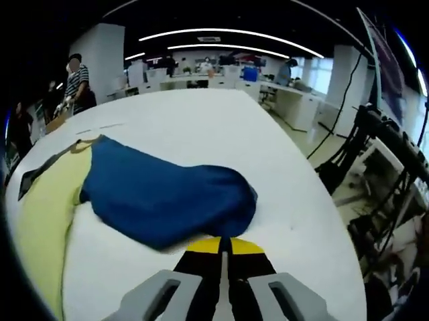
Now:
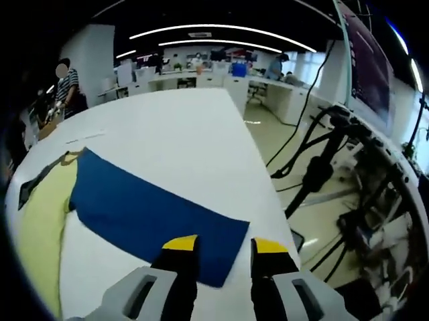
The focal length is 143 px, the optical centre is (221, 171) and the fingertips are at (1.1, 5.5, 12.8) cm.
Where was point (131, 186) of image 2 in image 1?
[155, 172]
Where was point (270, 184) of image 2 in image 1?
[314, 178]
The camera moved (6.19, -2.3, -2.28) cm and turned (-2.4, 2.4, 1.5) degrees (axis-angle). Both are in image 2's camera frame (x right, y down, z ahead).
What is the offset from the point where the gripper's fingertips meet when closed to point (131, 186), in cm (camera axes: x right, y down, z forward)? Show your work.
Match in image 1: (155, 172)
Lens distortion: too large to triangulate
Depth ≈ 19.1 cm
Right of the camera ≈ -14.2 cm
Down from the camera ≈ 2.4 cm
Offset = (right, down, depth) − fingertips = (-14.2, 2.4, 19.1) − (1.1, 5.5, 12.8) = (-15.3, -3.1, 6.3) cm
Between the fingers? no
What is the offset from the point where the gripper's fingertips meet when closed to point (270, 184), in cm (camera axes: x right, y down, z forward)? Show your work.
Match in image 1: (314, 178)
Lens distortion: too large to triangulate
Depth ≈ 22.1 cm
Right of the camera ≈ 7.9 cm
Down from the camera ≈ 2.1 cm
Offset = (right, down, depth) − fingertips = (7.9, 2.1, 22.1) − (1.1, 5.5, 12.8) = (6.8, -3.4, 9.3) cm
Between the fingers? no
